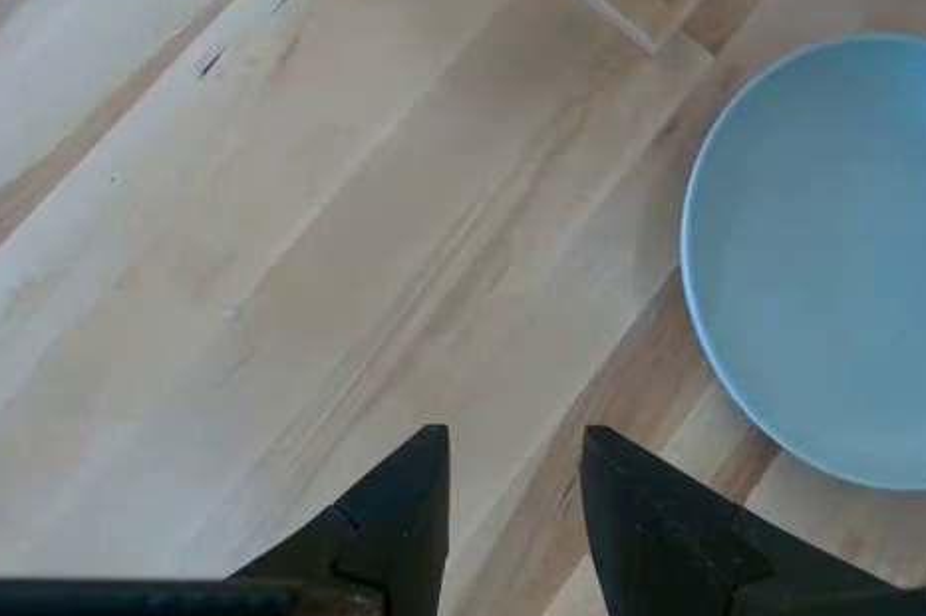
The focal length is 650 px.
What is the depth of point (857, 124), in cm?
29.8
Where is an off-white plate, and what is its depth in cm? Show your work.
Location: (891, 221)
Endpoints: (889, 36), (889, 487)
Apparent size = 487 - 36 = 451 px
Real size: about 19.8 cm
Depth = focal length * real size / apparent size = 650 * 19.8 / 451 = 28.5 cm
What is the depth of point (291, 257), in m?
0.27
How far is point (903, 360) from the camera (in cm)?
29.5
